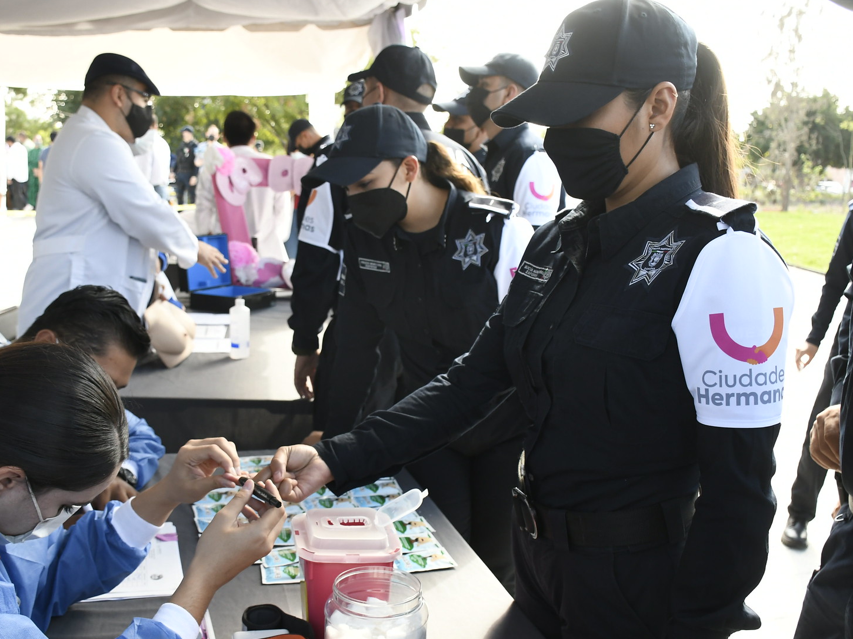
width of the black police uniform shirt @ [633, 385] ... 51.3 centimeters
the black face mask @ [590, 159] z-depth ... 124.3 centimeters
